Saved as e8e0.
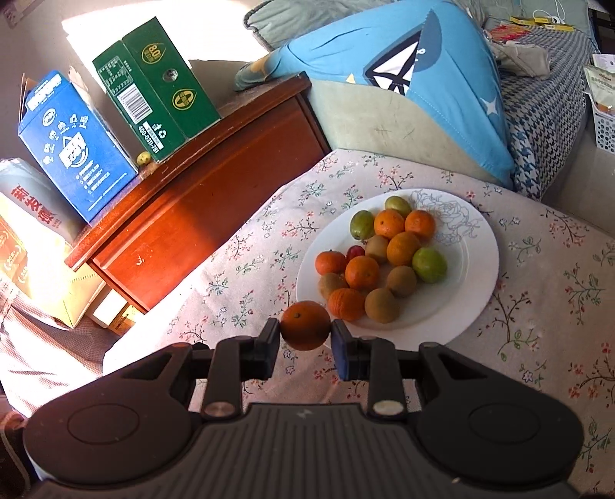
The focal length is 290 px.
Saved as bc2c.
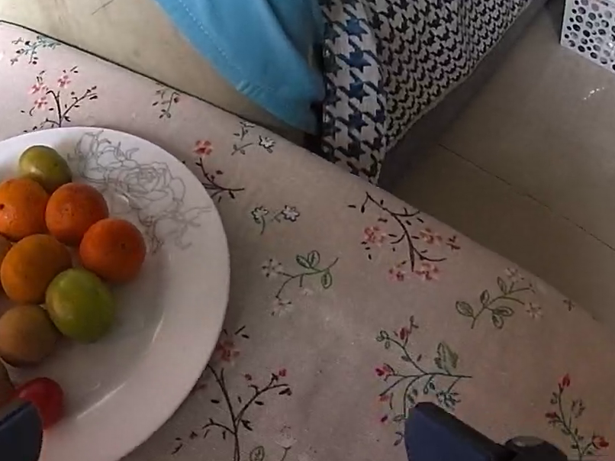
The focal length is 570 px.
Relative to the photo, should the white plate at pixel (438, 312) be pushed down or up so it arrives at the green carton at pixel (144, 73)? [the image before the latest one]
up
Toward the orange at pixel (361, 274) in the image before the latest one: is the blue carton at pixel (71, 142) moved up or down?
down
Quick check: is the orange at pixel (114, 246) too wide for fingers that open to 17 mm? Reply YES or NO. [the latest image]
YES
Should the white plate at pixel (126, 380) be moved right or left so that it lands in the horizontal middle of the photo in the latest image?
right
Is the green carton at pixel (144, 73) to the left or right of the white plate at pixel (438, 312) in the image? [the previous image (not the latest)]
left
